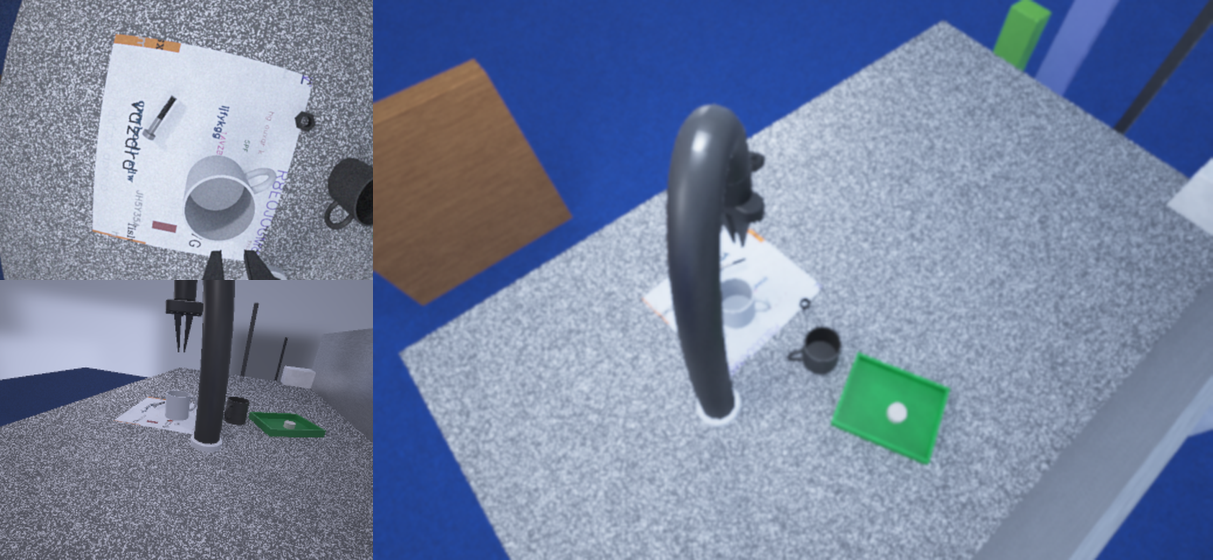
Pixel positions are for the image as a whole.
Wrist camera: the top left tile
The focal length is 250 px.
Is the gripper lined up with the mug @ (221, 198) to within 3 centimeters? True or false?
false
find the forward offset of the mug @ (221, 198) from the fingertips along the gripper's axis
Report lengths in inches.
roughly 8.8 inches
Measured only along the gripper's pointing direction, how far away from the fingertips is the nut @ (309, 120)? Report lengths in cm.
roughly 22.0 centimeters
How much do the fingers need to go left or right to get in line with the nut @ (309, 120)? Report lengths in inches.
right by 5.3 inches
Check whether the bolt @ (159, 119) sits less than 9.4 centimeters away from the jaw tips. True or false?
false
